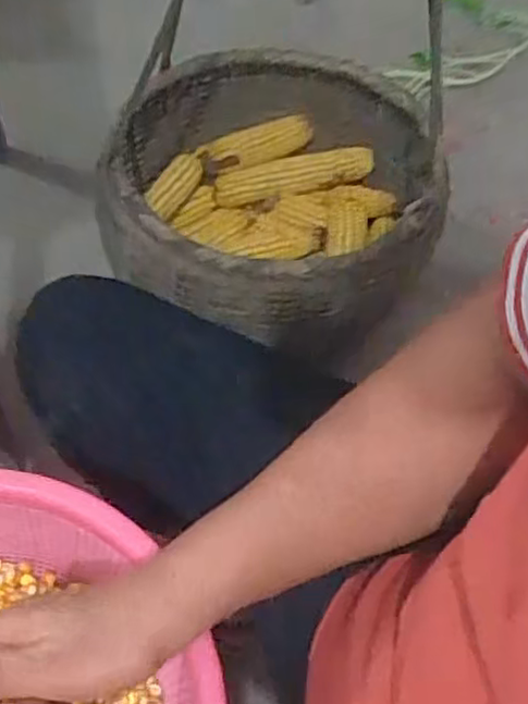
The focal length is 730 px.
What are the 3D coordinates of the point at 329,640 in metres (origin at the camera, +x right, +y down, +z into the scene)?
(0.036, 0.168, 0.413)

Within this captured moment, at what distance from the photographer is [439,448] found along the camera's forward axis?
1.167 feet

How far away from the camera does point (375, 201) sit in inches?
39.89

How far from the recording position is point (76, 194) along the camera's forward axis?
1.20 meters

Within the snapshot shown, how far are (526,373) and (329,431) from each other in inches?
3.65

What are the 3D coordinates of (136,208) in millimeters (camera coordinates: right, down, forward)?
(-141, -151, 788)

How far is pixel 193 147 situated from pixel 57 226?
297 millimetres

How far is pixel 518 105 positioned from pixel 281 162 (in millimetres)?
641

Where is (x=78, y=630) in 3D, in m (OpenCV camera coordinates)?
(-0.085, 0.128, 0.311)

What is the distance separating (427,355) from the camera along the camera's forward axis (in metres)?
0.37

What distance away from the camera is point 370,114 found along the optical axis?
1.04m

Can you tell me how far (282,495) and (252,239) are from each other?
2.287 feet

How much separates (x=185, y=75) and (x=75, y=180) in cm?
32.3

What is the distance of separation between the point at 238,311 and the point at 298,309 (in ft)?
0.21

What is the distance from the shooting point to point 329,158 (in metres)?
1.06

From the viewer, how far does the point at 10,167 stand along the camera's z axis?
118.4 centimetres

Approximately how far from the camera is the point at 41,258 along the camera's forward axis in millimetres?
1196

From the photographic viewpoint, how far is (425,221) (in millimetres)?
824
